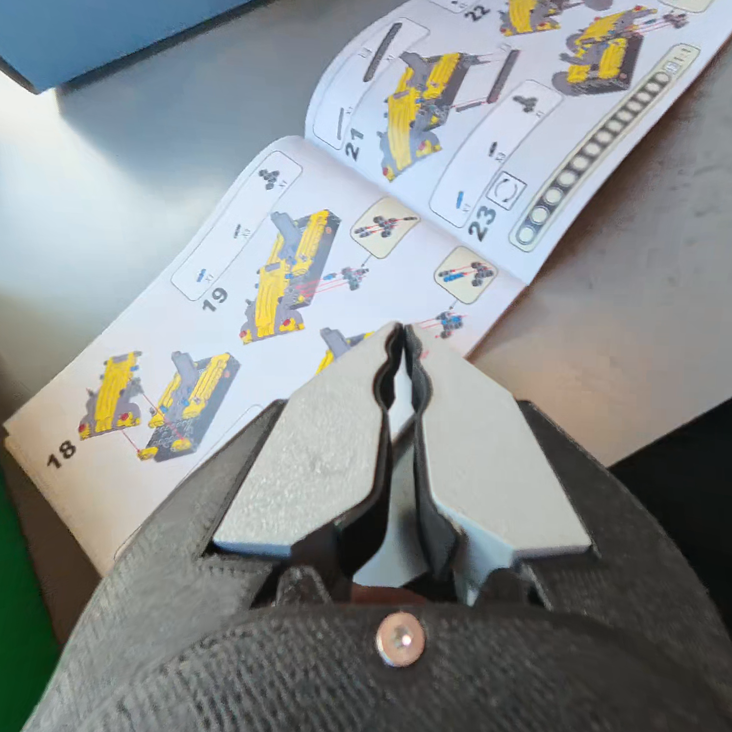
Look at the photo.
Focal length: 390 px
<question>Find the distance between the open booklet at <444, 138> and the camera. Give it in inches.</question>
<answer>roughly 6.3 in</answer>
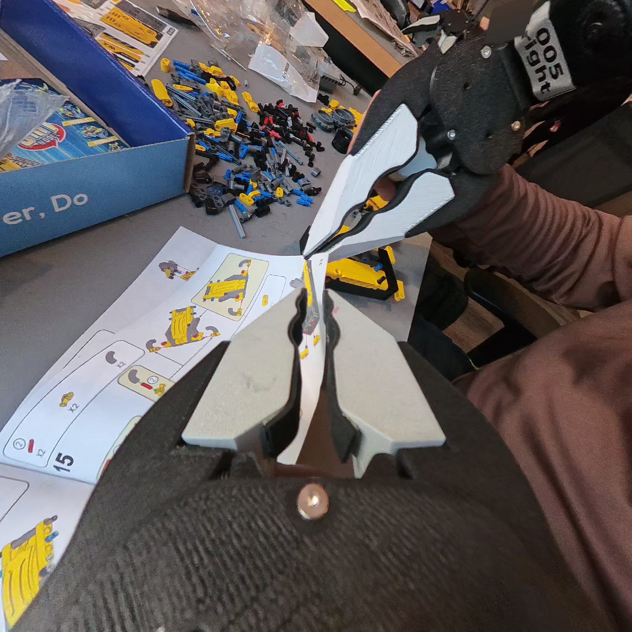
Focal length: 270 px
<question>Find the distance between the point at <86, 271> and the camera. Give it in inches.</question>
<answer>roughly 6.9 in</answer>
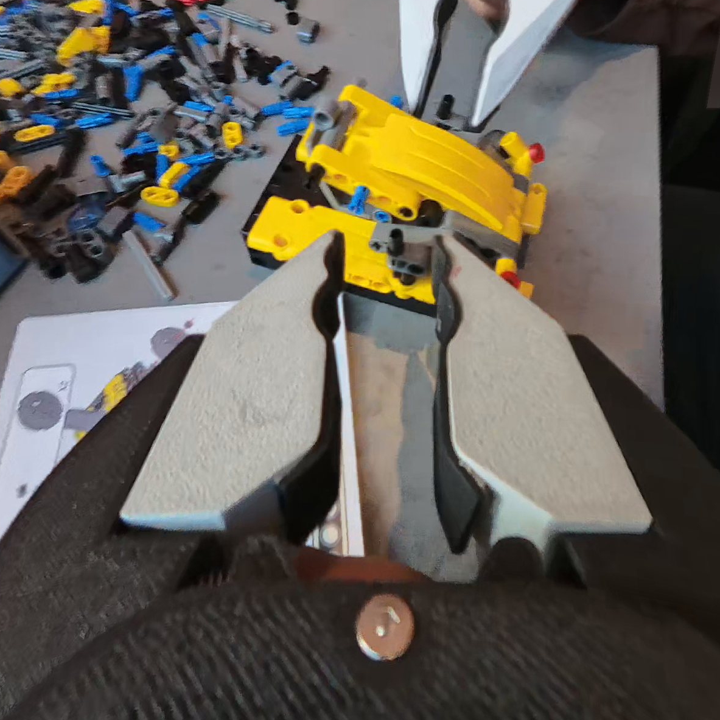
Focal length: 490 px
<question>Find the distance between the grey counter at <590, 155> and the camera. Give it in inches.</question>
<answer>roughly 9.2 in</answer>
